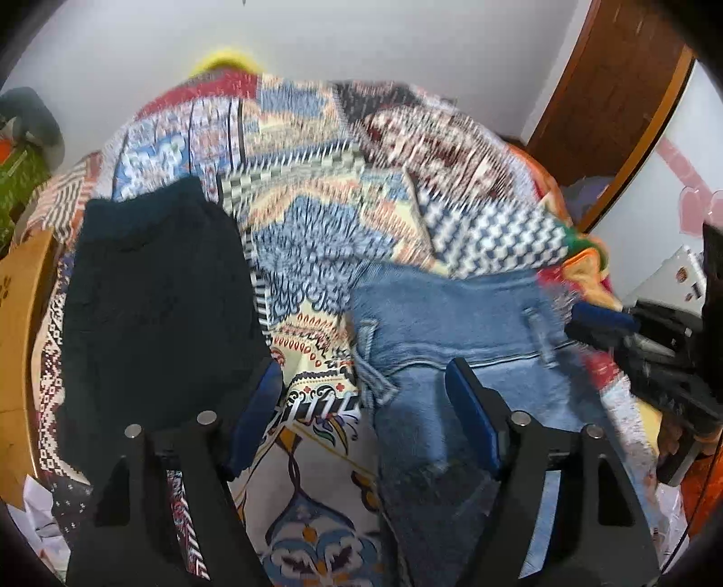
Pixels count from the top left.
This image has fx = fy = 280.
Measure how far the point at (161, 306) and the point at (468, 375) are from each other.
A: 20 millimeters B: 209 millimeters C: 44 millimeters D: 96 millimeters
=> B: 209 millimeters
Measure how far the point at (440, 237) and the point at (341, 151) are from each other.
A: 112 millimeters B: 346 millimeters C: 197 millimeters
=> C: 197 millimeters
Measure how far the point at (173, 313) and the point at (190, 182) are from each other.
A: 399 millimeters B: 209 millimeters C: 763 millimeters
=> B: 209 millimeters
How far into the scene is the point at (440, 237), counting from the camera?
A: 151 millimeters B: 259 millimeters
=> B: 259 millimeters
Say the depth of the point at (341, 151).
A: 613 millimeters B: 350 millimeters
=> B: 350 millimeters
Let me know the depth of the point at (468, 375).
A: 180 millimeters B: 99 millimeters
=> B: 99 millimeters
please estimate depth for the point at (190, 182)
A: 151 millimeters B: 283 millimeters
=> B: 283 millimeters
Depth estimate for the point at (161, 306), please.
A: 95 millimeters B: 173 millimeters
=> B: 173 millimeters
